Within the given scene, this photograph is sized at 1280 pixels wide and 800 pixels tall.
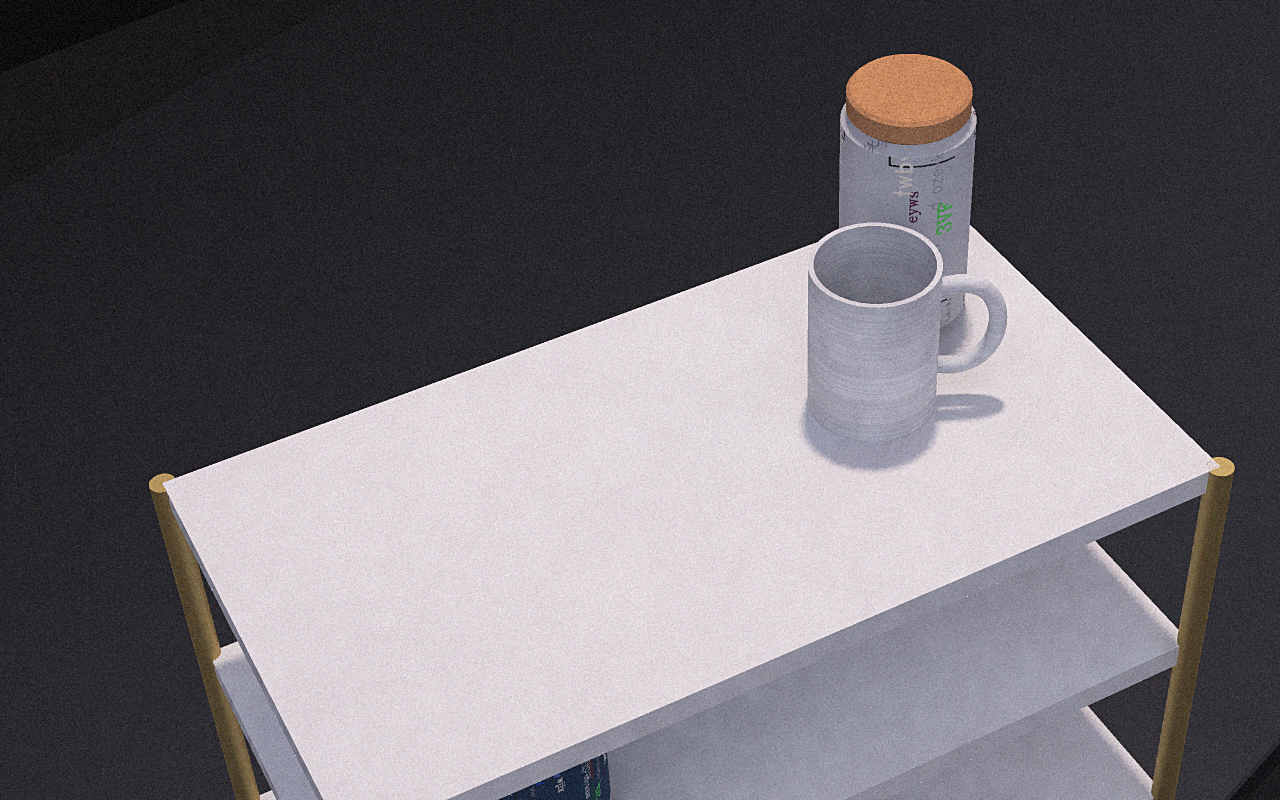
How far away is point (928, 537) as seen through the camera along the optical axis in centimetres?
116.4

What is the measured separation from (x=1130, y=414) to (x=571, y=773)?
36.2 centimetres

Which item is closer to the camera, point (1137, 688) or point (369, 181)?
point (1137, 688)

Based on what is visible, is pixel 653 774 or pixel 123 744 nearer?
pixel 653 774

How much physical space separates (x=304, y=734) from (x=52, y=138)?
2544 millimetres

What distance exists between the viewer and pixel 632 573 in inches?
45.48

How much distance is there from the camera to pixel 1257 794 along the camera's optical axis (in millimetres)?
2433

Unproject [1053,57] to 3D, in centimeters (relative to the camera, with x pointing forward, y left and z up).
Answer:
(199.8, -36.9, 30.6)

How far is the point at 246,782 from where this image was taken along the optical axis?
54.73 inches

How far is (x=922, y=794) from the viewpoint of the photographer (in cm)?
138.9

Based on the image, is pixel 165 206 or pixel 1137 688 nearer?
pixel 1137 688

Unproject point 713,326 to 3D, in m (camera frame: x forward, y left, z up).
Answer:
(1.296, -0.043, 0.043)

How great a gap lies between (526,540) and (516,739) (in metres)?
0.133

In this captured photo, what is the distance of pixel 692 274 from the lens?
1799mm

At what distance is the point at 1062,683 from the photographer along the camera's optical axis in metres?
1.268

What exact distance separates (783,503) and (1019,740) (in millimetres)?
325

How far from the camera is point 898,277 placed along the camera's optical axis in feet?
4.006
